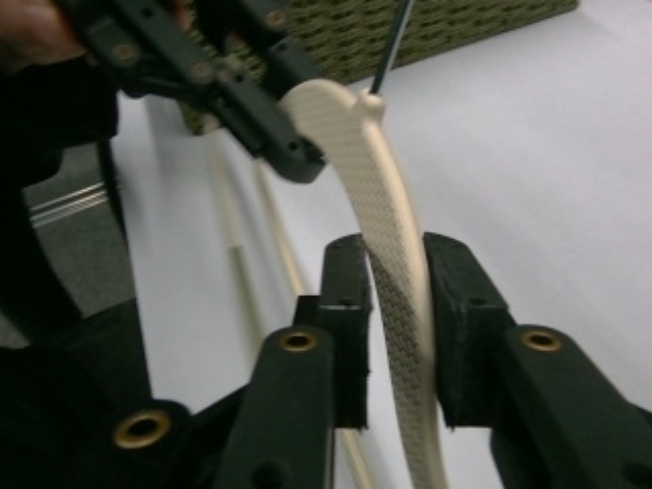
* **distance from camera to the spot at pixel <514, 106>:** 32 cm
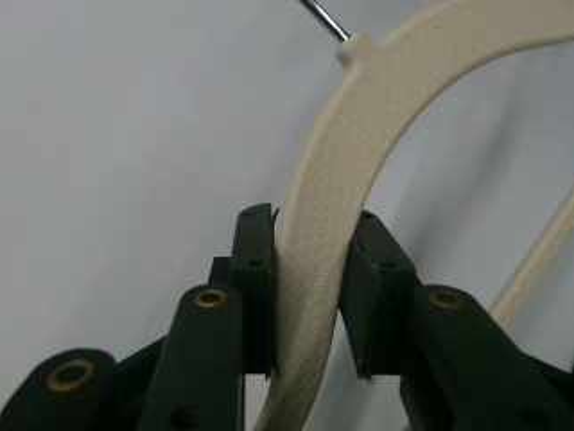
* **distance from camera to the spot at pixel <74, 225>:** 18 cm
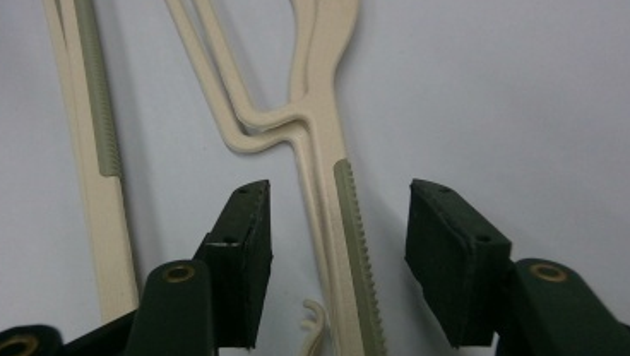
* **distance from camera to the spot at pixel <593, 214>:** 11 cm
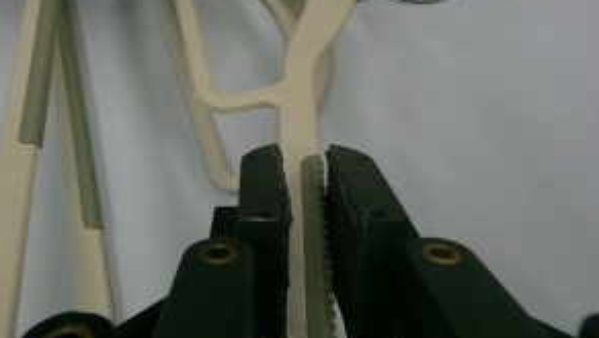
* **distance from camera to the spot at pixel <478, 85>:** 19 cm
